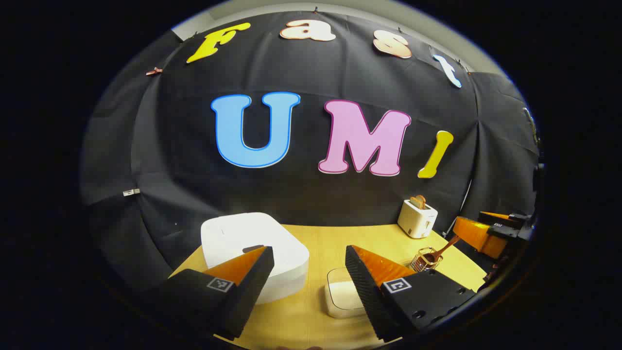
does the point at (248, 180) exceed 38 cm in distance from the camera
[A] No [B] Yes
B
